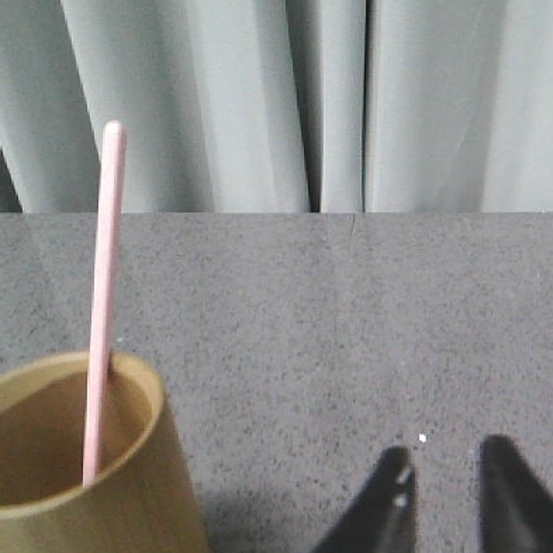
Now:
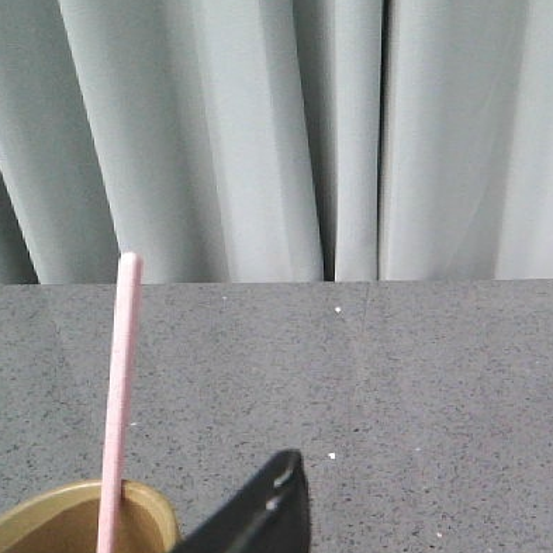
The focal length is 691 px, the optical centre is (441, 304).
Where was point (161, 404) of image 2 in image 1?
[147, 322]
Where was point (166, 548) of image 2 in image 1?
[155, 410]
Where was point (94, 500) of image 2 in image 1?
[82, 372]
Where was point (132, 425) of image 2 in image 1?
[119, 341]
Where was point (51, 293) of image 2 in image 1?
[35, 221]
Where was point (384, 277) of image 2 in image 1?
[370, 209]
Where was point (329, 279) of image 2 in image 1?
[315, 210]
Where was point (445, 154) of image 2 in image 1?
[431, 81]
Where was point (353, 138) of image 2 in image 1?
[339, 62]
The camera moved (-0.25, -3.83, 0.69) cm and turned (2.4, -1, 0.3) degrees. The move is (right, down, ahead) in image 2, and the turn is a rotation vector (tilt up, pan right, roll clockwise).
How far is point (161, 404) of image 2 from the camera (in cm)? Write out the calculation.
In image 1: (147, 322)
Lens distortion: small
Without the rotation = (147, 322) rotated by (-2.4, 1, -0.3) degrees = (161, 352)
Disparity in y = 352 − 404 = -52 px
Pixels from centre = 352 − 304 = 48 px
Depth = (focal length × move down − pixels from centre × move ahead) ÷ disparity = (691 × (-3.83) − 48 × 0.69) ÷ (-52) = (-2646.53 − 33.12) ÷ (-52) = -2679.65 ÷ (-52) = 51.5 cm
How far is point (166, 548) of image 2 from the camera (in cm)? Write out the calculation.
In image 1: (155, 410)
Lens distortion: small
Without the rotation = (155, 410) rotated by (-2.4, 1, -0.3) degrees = (168, 440)
Disparity in y = 440 − 548 = -108 px
Pixels from centre = 440 − 304 = 136 px
Depth = (focal length × move down − pixels from centre × move ahead) ÷ disparity = (691 × (-3.83) − 136 × 0.69) ÷ (-108) = (-2646.53 − 93.84) ÷ (-108) = -2740.37 ÷ (-108) = 25.4 cm
